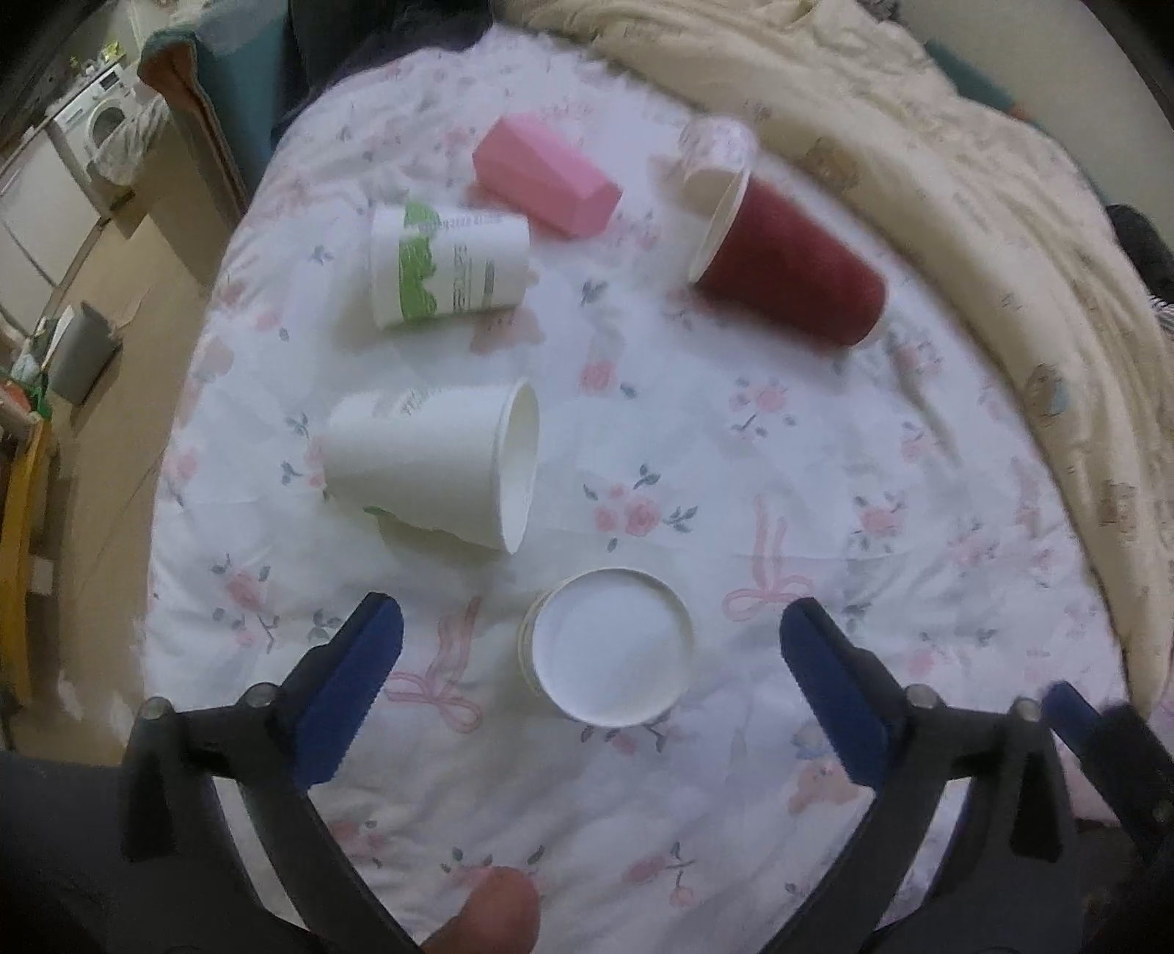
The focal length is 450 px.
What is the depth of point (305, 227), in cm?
25.5
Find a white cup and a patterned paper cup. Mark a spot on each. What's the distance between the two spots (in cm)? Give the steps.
White cup: pixel (438, 459), depth ≈ 15.4 cm
Patterned paper cup: pixel (605, 643), depth ≈ 13.7 cm
Gap across the image ≈ 8.4 cm
Depth gap = 15.4 - 13.7 = 1.7 cm
Distance = √(gap across the image² + depth gap²) = √(8.4² + 1.7²) = 8.6 cm
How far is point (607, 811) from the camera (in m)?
0.168
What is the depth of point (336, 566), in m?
0.194
